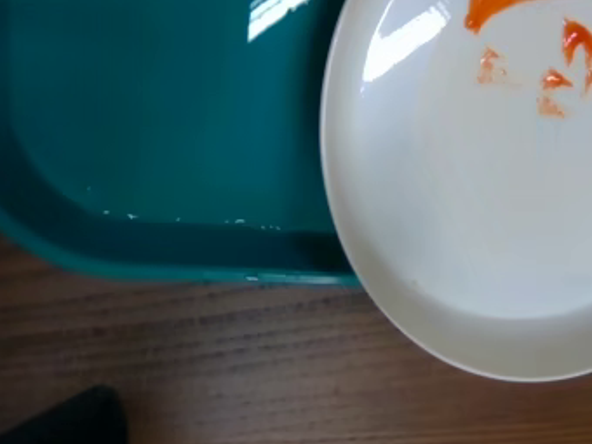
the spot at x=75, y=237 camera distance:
185 mm
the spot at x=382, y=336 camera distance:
226 mm
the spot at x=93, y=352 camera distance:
209 mm
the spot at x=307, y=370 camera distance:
225 mm
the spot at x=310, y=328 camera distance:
219 mm
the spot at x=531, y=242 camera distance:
205 mm
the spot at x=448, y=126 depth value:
191 mm
